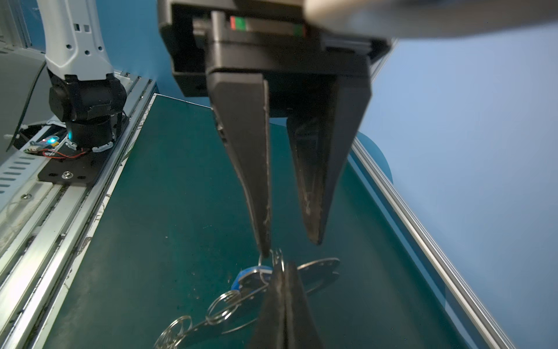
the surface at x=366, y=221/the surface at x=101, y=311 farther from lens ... the surface at x=366, y=221
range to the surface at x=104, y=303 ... 249 mm
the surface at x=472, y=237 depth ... 464 mm
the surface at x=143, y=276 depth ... 283 mm
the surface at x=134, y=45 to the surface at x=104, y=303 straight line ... 640 mm
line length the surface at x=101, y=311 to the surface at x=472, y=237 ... 716 mm
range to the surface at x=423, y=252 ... 518 mm
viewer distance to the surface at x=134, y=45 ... 590 mm
